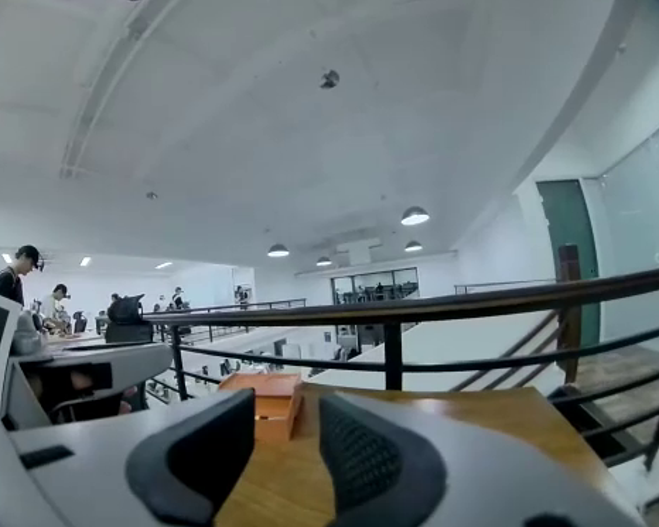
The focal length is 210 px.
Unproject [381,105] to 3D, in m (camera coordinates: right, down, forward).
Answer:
(0.761, -2.142, 2.642)

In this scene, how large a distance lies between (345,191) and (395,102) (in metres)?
2.108

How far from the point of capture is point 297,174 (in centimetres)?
383.3

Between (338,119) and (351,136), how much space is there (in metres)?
0.400

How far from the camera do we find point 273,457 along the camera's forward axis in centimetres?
32.7

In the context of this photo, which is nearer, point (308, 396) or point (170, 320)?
point (308, 396)

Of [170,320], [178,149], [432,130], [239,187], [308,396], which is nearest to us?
[308,396]

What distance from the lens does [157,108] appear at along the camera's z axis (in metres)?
1.791

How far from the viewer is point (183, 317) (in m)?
1.078

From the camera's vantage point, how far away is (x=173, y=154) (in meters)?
2.555

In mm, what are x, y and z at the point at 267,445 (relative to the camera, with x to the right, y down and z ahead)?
(-122, 406, 362)

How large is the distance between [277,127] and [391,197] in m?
3.000

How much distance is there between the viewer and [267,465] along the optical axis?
301mm

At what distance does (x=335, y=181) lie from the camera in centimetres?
419.2

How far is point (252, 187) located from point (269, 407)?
161.91 inches

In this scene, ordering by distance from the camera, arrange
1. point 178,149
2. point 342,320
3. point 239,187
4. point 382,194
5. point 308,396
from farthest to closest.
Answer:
1. point 382,194
2. point 239,187
3. point 178,149
4. point 342,320
5. point 308,396

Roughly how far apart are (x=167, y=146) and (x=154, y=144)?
0.186 m

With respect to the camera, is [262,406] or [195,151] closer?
[262,406]

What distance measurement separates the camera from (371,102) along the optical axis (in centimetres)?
258.5

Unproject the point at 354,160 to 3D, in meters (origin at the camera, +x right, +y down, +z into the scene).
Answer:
(0.467, -1.806, 3.675)

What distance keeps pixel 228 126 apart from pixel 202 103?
494 millimetres

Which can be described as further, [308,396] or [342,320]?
[342,320]

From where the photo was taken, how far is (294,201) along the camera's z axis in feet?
15.181
